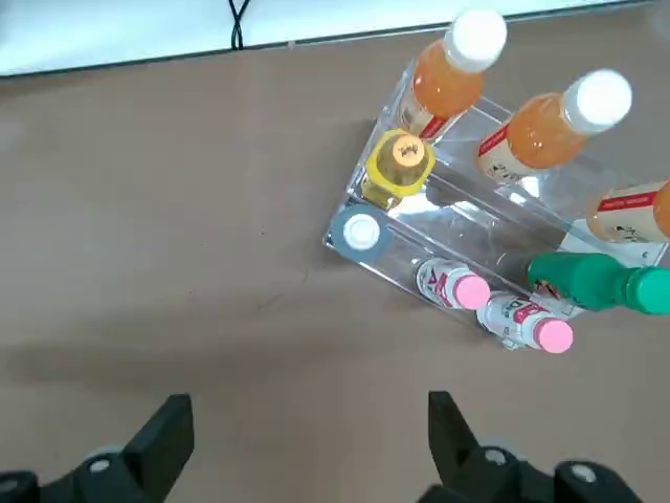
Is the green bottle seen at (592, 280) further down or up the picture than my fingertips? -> up
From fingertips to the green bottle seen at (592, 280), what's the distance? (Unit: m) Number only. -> 0.393
